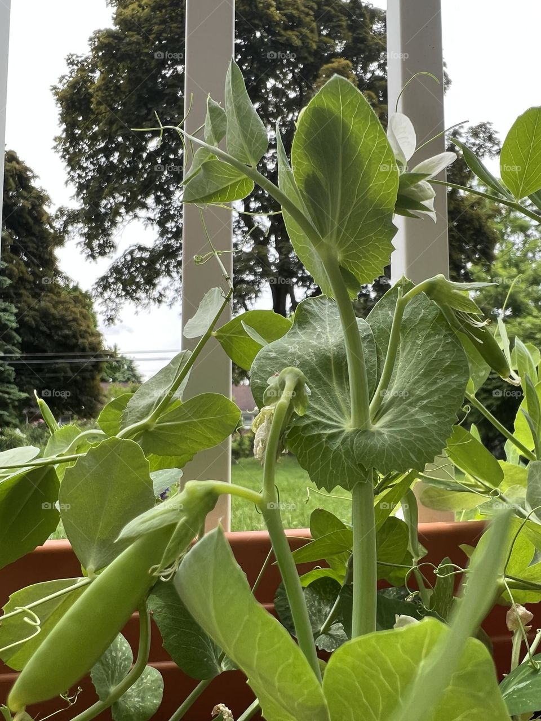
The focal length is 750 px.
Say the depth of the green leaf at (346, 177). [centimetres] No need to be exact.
It's roughly 23 centimetres from the lens.
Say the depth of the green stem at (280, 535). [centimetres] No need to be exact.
It's roughly 21 centimetres from the lens.
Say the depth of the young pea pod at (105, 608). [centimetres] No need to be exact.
It's roughly 17 centimetres from the lens.
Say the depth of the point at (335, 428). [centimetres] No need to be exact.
It's roughly 25 centimetres from the lens.
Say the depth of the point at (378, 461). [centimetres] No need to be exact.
It's roughly 24 centimetres from the lens.
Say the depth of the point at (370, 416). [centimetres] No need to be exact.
It's roughly 25 centimetres from the lens.
